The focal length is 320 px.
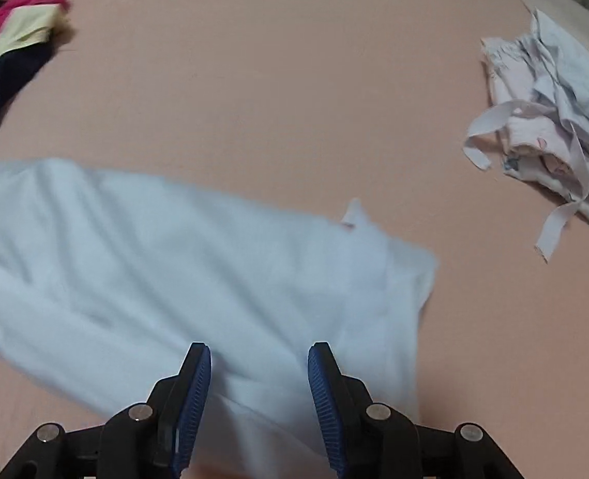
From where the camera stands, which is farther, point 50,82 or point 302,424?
point 50,82

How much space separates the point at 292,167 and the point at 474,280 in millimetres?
123

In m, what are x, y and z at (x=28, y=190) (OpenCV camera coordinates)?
(-0.181, -0.038, 0.159)

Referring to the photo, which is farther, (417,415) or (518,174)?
(518,174)

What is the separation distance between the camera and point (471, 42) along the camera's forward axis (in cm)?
26.0

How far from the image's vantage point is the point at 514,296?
15.2 cm

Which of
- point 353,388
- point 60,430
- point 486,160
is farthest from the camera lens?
point 486,160

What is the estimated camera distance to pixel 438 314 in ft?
0.488

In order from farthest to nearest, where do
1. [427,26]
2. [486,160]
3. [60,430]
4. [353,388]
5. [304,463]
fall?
[427,26] > [486,160] > [304,463] > [353,388] > [60,430]

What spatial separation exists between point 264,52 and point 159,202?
0.163m

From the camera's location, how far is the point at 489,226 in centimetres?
17.0

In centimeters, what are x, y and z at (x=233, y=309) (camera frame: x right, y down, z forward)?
(-2.7, 3.1, 13.8)

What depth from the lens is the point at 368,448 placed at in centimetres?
6.5

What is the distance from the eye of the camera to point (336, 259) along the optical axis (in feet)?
0.492

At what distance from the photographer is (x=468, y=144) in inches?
7.65

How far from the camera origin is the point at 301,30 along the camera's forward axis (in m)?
0.247

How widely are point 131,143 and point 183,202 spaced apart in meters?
0.080

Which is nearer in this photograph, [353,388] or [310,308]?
[353,388]

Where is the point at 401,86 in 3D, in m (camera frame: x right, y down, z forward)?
(0.084, -0.118, 0.215)

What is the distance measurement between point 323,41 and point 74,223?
0.242 metres

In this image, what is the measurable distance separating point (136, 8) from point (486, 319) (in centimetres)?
49.1

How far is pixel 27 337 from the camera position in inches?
4.78

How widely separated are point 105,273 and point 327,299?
111 mm
